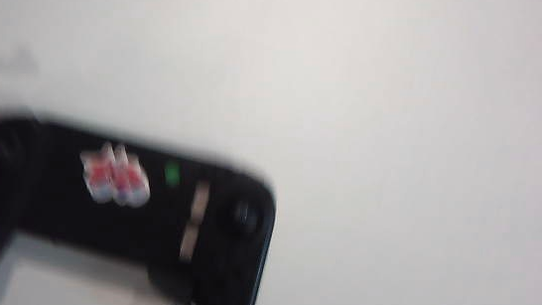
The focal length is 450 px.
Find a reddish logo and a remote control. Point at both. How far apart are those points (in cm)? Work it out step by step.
Reddish logo: pixel (115, 177), depth ≈ 31.3 cm
Remote control: pixel (101, 193), depth ≈ 31.2 cm
Gap in the image plane ≈ 1.4 cm
Depth gap = 31.3 − 31.2 = 0.1 cm
Distance = √(gap in the image plane² + depth gap²) = √(1.4² + 0.1²) = 1.4 cm
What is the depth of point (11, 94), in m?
0.36
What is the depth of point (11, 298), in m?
0.34
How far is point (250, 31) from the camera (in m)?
0.35
